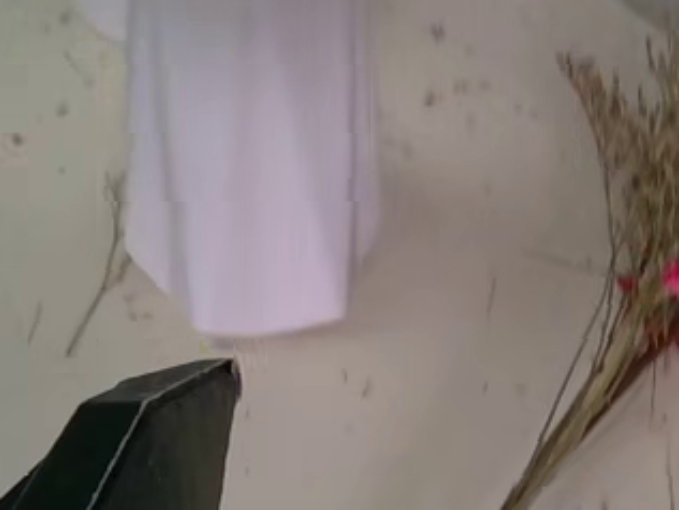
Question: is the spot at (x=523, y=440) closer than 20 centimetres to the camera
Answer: Nope.

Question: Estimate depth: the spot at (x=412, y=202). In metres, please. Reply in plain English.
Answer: The camera sees the spot at (x=412, y=202) at a depth of 0.312 metres.

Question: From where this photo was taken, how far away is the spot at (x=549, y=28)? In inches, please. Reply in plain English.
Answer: In this image, the depth of the spot at (x=549, y=28) is roughly 14.5 inches.

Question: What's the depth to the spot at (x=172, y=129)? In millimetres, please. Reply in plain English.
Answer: Along the camera's viewing axis, the spot at (x=172, y=129) is 211 millimetres out.

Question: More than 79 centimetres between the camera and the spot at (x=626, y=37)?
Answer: Nope.

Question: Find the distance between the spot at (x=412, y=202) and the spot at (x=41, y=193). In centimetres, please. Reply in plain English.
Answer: In the real scene, the spot at (x=412, y=202) and the spot at (x=41, y=193) are separated by 12.8 centimetres, point to point.

